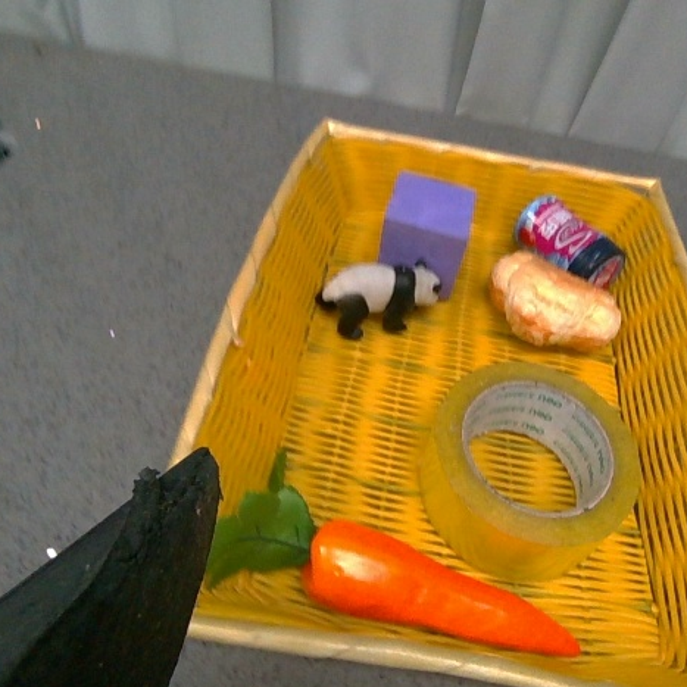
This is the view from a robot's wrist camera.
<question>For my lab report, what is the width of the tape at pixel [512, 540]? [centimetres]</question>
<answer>That'd be about 10.4 cm.</answer>
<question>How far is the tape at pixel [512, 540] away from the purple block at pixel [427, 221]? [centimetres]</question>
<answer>Just about 21.4 cm.</answer>
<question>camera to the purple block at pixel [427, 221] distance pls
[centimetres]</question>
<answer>Approximately 39.1 cm.</answer>
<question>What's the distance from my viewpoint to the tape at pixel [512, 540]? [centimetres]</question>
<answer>27.7 cm from the camera.</answer>
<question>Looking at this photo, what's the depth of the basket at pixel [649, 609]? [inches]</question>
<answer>I'd estimate 12.3 in.</answer>
